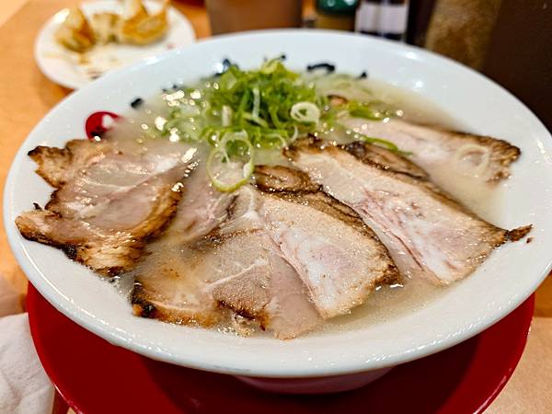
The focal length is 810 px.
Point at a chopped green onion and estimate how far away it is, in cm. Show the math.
Position in the image: (227, 166)
Edges: (222, 190), (240, 131)
Apparent size = √((240 - 222)² + (190 - 131)²) = 62 px
Physical size ≈ 2.4 cm
Depth = focal length × physical size / apparent size = 810 × 2.4 / 62 = 31.4 cm
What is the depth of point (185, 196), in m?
0.302
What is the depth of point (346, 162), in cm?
30.7
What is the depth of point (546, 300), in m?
0.317
